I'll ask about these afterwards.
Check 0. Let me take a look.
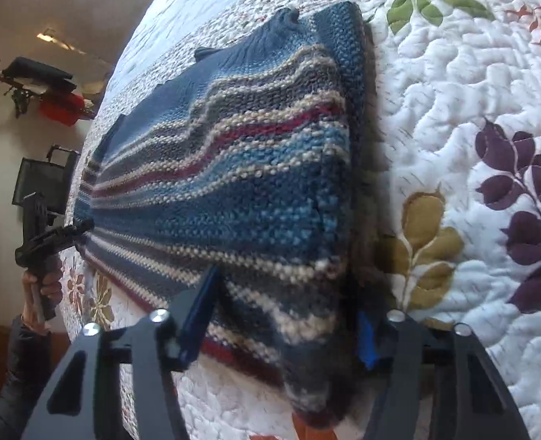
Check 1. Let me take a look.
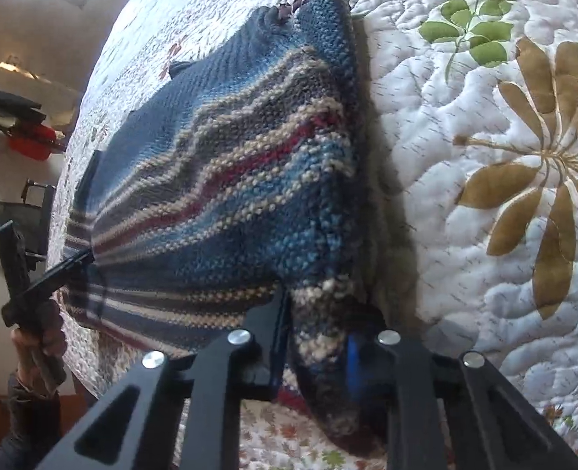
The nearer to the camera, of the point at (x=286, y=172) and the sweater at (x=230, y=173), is the point at (x=286, y=172).
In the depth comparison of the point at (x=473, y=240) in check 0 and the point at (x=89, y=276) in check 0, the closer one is the point at (x=473, y=240) in check 0.
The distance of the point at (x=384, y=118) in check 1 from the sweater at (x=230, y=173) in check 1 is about 3.3 in.
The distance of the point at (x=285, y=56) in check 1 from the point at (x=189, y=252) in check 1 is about 5.1 in.
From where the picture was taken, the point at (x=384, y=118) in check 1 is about 5.1 in away.
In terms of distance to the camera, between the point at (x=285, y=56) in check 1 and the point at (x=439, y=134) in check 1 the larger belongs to the point at (x=285, y=56) in check 1.
